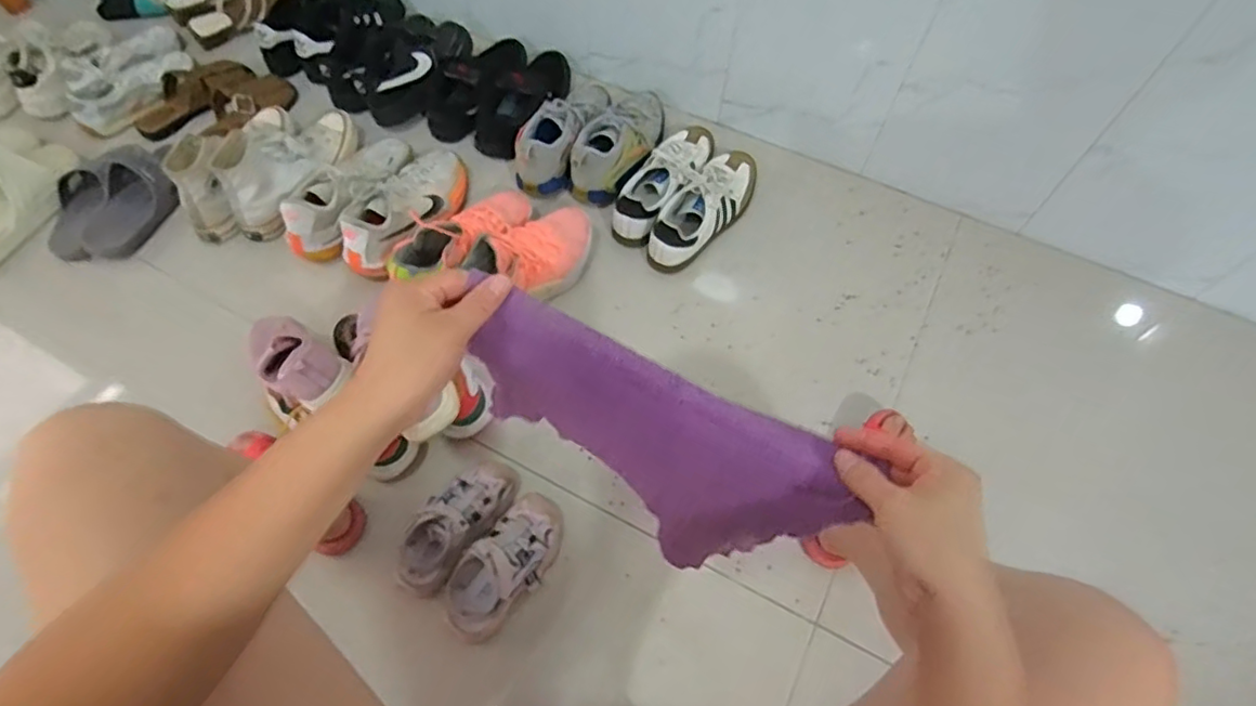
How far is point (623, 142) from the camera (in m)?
1.16
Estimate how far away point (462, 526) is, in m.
0.84
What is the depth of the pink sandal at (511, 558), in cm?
85.1
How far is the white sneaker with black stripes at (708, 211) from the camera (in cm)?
116.0
